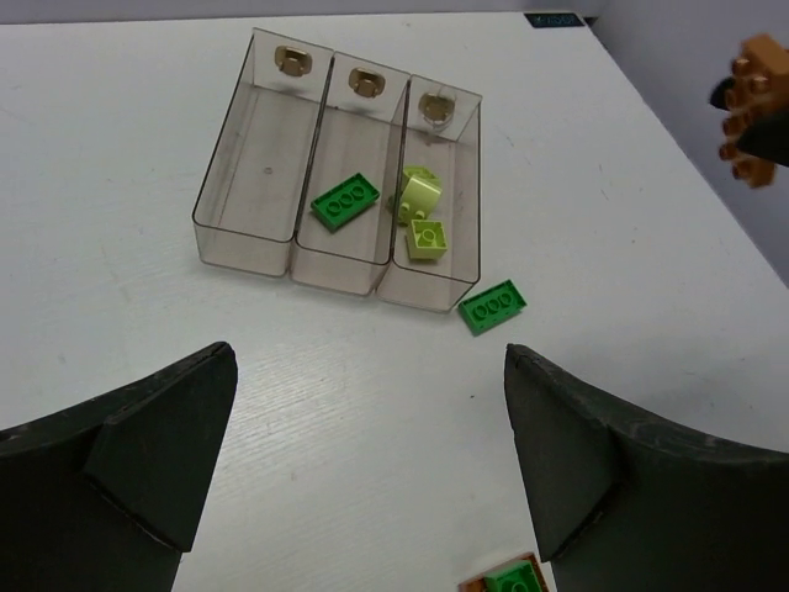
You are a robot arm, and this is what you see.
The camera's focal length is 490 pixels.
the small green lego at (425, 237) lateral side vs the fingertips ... right
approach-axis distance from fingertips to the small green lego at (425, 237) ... 10.4 inches
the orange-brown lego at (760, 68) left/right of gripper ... right
